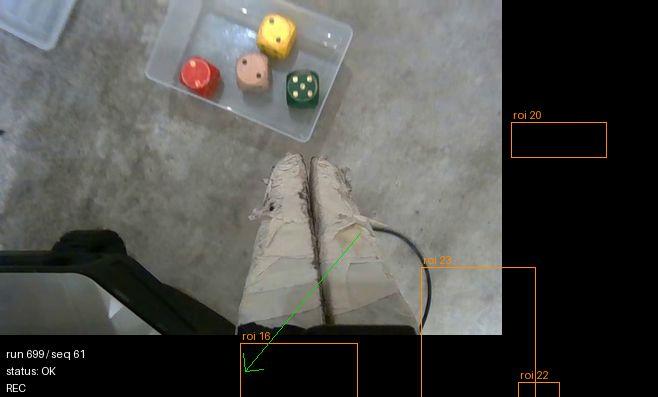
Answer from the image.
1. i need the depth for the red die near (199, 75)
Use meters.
The camera is 0.505 m from the red die near (199, 75).
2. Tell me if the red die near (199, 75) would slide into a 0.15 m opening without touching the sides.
yes
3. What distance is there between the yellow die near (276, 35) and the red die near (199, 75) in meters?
Around 0.132 m, point to point.
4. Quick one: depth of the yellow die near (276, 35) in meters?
Its depth is about 0.493 m.
